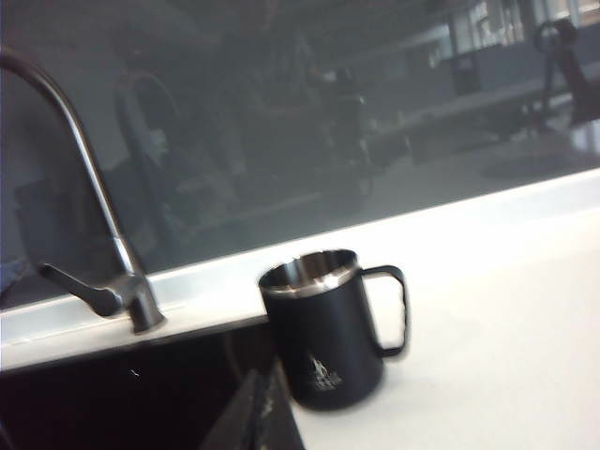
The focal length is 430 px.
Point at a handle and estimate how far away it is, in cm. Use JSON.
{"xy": [384, 271], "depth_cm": 32.8}
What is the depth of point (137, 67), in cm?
60.9
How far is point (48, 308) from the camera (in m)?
0.703
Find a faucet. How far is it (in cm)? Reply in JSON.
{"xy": [127, 292], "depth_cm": 57.1}
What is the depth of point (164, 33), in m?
0.593
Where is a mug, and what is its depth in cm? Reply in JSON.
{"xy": [332, 355], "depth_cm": 31.5}
